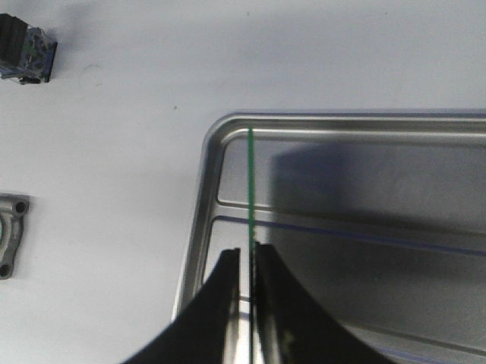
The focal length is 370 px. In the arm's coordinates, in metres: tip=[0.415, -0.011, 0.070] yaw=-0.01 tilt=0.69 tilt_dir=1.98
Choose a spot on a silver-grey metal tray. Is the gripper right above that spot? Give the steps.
Silver-grey metal tray: at (370, 205)
Going straight down, the gripper lands at: (294, 274)
Error right in the image ≈ 0.037 m
Error up in the image ≈ 0.030 m
Image right, in the arm's axes = (cos(yaw), sin(yaw)) = (cos(-0.01), sin(-0.01)) = (1.000, -0.010)
Image up, in the arm's axes = (-sin(yaw), cos(yaw)) = (0.010, 1.000)
Move = error right · image right + error up · image up = 0.037 · (1.000, -0.010) + 0.030 · (0.010, 1.000) = (0.037, 0.030) m
Goal = tip + move = (0.415, -0.011) + (0.037, 0.030) = (0.452, 0.019) m
Length of the move = √(0.037² + 0.030²) = 0.048 m
Lined up (within 0.02 m)? 0.048 ≥ 0.02, so no
